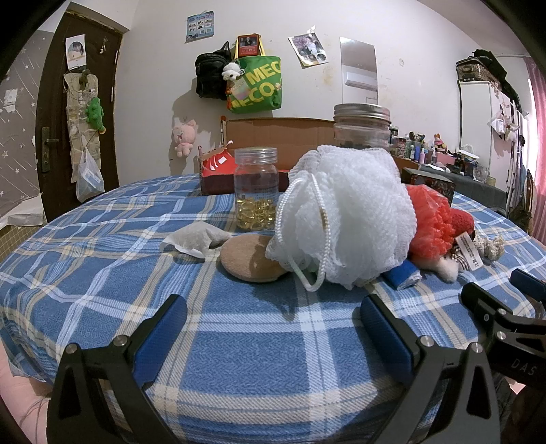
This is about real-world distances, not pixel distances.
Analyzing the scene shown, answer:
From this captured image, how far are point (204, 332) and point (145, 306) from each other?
44 mm

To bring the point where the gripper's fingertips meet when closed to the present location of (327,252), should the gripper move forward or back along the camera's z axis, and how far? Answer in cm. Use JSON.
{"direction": "back", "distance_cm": 3.4}

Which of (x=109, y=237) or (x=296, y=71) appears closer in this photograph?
(x=109, y=237)

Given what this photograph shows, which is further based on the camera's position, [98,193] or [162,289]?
[98,193]

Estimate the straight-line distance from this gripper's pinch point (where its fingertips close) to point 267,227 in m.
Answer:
0.088

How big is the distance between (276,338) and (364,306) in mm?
49

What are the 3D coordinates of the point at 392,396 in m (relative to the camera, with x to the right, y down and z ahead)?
(0.050, 0.067, 0.058)

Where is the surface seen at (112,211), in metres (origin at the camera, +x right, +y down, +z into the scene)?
(-0.262, -0.042, 0.265)

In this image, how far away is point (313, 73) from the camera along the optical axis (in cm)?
109.7

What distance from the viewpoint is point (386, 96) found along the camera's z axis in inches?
45.46

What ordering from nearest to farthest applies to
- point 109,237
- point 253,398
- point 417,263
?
point 253,398 < point 417,263 < point 109,237

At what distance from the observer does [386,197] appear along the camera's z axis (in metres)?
0.094

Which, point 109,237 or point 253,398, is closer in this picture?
point 253,398

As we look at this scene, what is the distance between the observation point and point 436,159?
1090 millimetres

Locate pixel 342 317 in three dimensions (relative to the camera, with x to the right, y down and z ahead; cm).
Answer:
(3.8, 4.4, 10.5)

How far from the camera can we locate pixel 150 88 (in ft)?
3.448

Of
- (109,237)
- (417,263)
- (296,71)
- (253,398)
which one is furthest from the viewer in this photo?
(296,71)

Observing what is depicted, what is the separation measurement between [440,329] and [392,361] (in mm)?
51

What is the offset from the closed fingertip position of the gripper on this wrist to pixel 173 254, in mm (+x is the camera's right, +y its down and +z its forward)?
(-82, -21, 28)

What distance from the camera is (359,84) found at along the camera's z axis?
1124 millimetres

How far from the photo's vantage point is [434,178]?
18.8cm

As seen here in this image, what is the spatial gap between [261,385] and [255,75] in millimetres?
1320

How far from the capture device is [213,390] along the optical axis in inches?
2.62

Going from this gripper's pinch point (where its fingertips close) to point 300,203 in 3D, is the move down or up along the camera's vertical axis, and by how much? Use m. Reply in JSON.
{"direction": "up", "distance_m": 0.051}

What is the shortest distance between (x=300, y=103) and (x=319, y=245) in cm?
143.6

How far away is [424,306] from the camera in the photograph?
0.338 ft

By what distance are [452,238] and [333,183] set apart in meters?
0.116
